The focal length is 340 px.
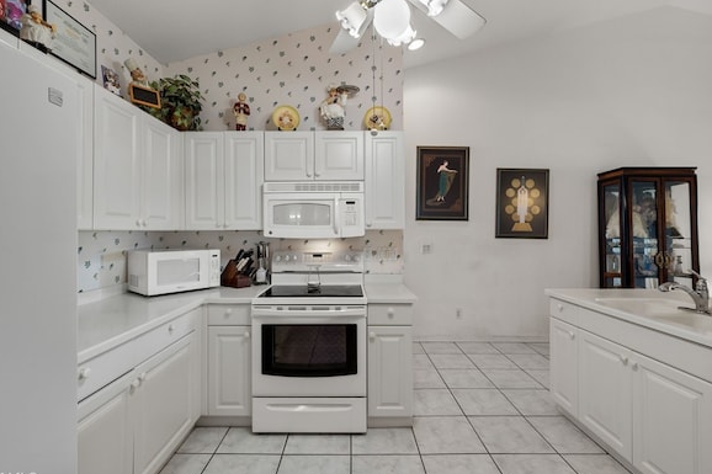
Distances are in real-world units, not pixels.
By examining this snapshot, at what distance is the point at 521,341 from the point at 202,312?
3576 mm

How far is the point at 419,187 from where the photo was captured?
4066mm

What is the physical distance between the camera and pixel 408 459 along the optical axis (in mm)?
1990

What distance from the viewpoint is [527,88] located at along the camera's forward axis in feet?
13.3

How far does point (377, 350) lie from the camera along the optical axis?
226cm

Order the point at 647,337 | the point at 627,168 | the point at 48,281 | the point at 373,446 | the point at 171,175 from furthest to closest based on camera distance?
the point at 627,168
the point at 171,175
the point at 373,446
the point at 647,337
the point at 48,281

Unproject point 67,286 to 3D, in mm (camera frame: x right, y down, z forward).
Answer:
(-762, 129, 884)

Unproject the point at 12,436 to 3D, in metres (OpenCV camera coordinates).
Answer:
(-0.75, 0.44, 0.74)

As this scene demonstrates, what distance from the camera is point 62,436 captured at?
862 mm

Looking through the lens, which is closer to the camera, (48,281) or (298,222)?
(48,281)

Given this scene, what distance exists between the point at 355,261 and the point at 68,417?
2.17 metres

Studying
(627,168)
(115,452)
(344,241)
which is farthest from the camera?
(627,168)

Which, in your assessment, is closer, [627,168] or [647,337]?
[647,337]

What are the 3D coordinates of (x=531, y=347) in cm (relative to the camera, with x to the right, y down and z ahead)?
(198, 125, 394)

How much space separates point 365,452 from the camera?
2.04m

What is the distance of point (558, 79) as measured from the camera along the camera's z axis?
4.06 metres

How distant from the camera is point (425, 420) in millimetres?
2403

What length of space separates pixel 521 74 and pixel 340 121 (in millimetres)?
2632

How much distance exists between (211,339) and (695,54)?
5896 millimetres

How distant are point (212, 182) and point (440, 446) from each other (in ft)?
8.02

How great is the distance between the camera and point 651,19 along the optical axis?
3.89m

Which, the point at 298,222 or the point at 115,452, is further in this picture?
the point at 298,222

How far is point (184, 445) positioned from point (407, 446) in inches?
53.5
